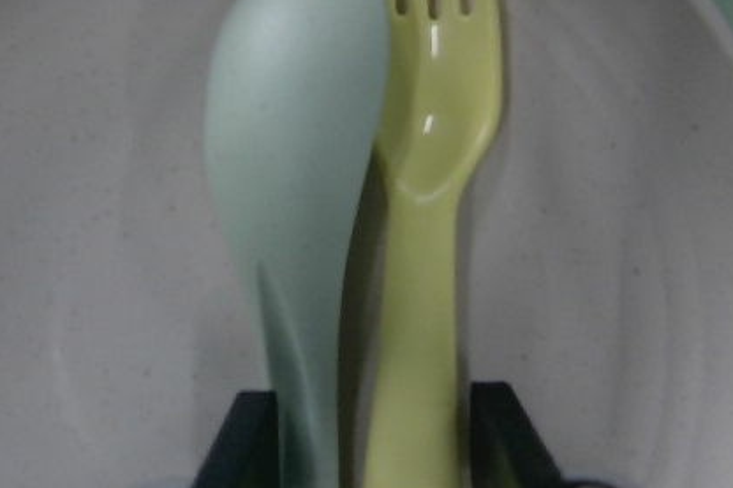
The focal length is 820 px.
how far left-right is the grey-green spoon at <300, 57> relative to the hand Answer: left by 14 millimeters
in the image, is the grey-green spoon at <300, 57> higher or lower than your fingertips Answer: higher
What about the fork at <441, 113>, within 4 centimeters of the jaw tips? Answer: no
